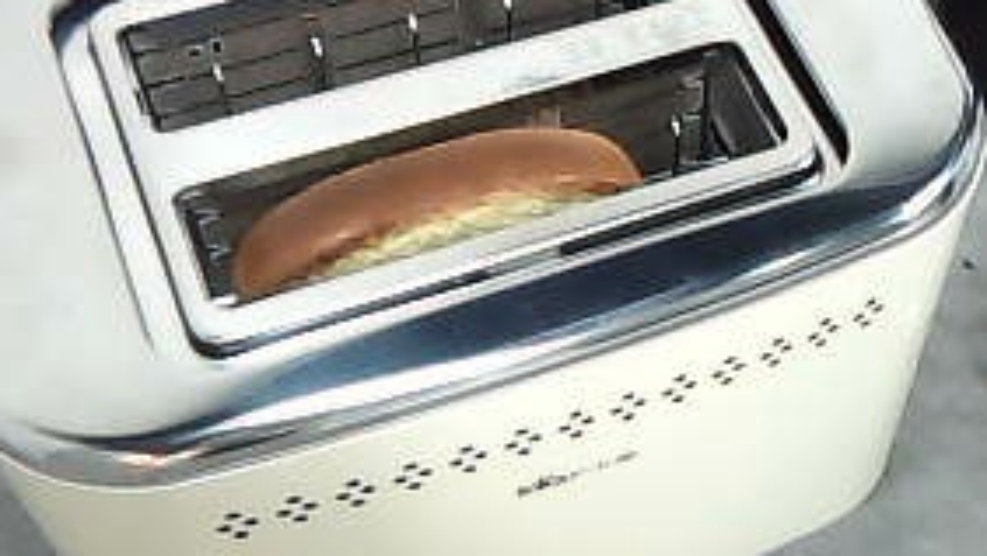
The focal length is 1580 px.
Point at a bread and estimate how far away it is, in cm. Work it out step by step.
Location: (470, 183)
Opposite edges: (236, 252), (617, 143)
Size in the image = sqrt((617 - 236)^2 + (252 - 143)^2) = 396 px
Actual size ≈ 9.0 cm
Depth = focal length * actual size / size in the image = 1580 * 9.0 / 396 = 35.9 cm
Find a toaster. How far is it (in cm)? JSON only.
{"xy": [330, 494], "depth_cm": 35.5}
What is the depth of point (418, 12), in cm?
41.3
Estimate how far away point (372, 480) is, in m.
0.357
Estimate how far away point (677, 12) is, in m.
0.393
